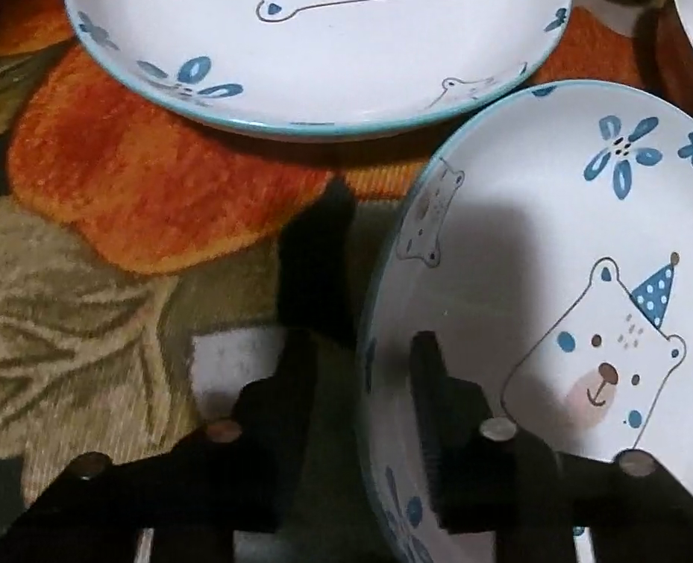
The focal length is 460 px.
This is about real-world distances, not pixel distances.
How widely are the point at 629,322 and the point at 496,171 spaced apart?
7.8 centimetres

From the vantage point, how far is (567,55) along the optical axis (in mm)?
165

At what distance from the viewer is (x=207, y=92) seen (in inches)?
5.17

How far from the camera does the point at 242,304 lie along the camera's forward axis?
139 mm

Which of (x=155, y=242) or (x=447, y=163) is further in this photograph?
(x=155, y=242)

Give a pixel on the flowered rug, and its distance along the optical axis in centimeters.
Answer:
(87, 300), 13.3 centimeters

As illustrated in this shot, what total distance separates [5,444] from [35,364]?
35 millimetres

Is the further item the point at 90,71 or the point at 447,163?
the point at 90,71

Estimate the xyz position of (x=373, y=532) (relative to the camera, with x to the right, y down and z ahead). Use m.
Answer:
(0.008, 0.083, 0.135)

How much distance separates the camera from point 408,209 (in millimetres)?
108

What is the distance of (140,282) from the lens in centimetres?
13.6

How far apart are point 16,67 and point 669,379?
292 millimetres

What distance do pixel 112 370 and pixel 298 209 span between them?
0.081 meters

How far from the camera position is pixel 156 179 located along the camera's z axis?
0.140m

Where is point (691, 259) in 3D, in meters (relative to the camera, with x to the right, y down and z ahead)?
(0.142, -0.005, 0.150)

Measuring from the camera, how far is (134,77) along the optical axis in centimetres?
10.4

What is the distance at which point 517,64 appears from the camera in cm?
12.2

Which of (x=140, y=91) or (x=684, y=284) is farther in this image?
(x=684, y=284)
